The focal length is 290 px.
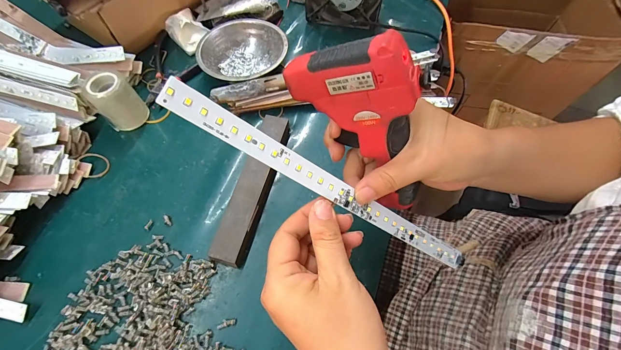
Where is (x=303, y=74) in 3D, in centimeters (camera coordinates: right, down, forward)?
(-0.5, -6.9, 20.0)

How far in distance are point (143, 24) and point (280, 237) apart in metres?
0.447

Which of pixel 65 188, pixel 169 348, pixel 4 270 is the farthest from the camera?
pixel 65 188

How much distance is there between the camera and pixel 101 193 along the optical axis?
35.2 cm

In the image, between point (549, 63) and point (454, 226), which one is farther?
point (549, 63)

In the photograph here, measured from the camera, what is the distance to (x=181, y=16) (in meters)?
0.455

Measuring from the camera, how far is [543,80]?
884 mm

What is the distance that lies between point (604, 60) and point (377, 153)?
3.332 feet

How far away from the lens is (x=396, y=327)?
35.1cm

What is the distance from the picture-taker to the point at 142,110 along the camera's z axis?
0.397 metres

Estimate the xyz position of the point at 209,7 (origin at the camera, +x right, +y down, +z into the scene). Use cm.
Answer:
(-16.9, -27.9, 48.5)

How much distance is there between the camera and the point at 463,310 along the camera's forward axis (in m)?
0.307

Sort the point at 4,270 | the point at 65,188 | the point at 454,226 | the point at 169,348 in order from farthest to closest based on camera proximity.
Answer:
the point at 454,226
the point at 65,188
the point at 4,270
the point at 169,348

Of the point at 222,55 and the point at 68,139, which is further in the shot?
the point at 222,55

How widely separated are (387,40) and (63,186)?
395 mm

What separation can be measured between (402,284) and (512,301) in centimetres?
19.3

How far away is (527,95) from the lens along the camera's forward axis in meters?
0.941

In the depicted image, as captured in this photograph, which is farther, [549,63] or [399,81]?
[549,63]

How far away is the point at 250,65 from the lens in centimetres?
44.4

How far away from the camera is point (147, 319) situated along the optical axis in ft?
0.924

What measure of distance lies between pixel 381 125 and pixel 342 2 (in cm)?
34.4

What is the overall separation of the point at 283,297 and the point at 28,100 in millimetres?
412

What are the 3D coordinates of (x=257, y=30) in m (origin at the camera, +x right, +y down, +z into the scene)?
(-0.083, -0.223, 0.450)
